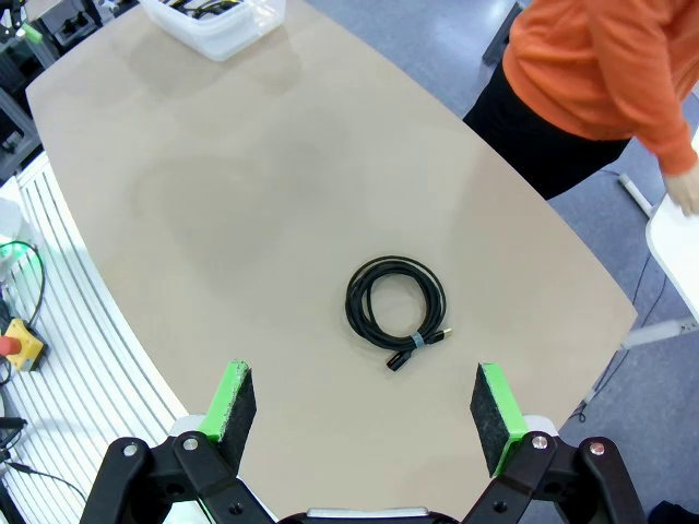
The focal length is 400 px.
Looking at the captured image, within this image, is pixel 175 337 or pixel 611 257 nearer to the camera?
pixel 175 337

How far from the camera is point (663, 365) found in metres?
1.390

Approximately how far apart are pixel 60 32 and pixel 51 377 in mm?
2560

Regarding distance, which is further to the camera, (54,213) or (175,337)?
(54,213)

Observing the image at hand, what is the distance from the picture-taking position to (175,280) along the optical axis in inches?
20.30

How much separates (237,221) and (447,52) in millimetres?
1817

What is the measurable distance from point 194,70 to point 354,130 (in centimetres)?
33.2

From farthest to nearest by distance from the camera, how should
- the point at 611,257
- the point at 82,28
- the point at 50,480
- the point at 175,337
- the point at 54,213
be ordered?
the point at 82,28
the point at 611,257
the point at 54,213
the point at 50,480
the point at 175,337

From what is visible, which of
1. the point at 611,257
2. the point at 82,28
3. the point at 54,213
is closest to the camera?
the point at 54,213

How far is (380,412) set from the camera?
0.478 metres

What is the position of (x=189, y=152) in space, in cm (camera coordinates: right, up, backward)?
(-25.5, 19.0, -57.2)

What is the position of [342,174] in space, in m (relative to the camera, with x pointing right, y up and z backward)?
(-0.011, 0.144, -0.569)

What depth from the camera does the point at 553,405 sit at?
48.5 centimetres

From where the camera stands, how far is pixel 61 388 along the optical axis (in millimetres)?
595

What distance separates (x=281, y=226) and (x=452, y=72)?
1683 mm

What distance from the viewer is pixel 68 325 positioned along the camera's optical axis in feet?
2.066

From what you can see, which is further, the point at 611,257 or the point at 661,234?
the point at 611,257

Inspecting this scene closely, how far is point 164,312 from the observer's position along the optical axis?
0.502 meters

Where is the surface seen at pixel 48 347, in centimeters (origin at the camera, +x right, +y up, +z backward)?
(-60.3, -15.2, -61.5)

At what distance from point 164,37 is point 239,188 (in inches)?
17.27

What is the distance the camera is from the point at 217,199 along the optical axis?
1.807ft

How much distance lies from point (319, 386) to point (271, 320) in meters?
0.106

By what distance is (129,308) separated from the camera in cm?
50.2
